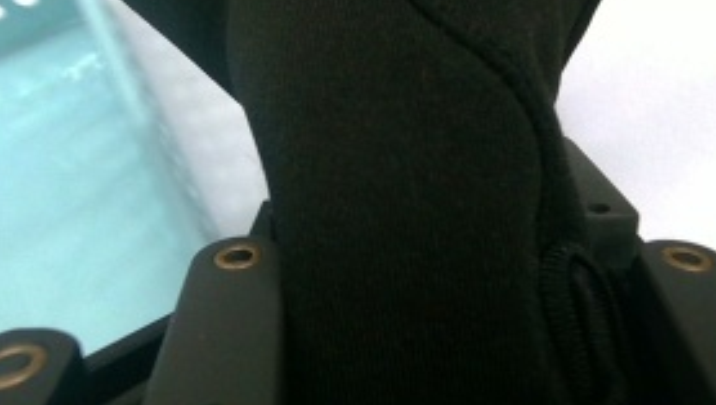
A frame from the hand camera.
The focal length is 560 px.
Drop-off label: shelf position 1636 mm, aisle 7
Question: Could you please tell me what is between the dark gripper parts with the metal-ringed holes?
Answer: Black fabric with stitched edging

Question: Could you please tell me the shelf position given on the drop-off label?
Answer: 1636 mm

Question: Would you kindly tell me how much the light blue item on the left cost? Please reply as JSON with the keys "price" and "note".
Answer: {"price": null, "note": "The price can't be told from the photo."}

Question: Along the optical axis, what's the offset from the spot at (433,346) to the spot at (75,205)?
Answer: Around 167 millimeters deeper.

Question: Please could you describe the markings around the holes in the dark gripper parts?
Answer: Brass-coloured rings

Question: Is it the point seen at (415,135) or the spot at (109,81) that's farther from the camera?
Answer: It's the spot at (109,81).

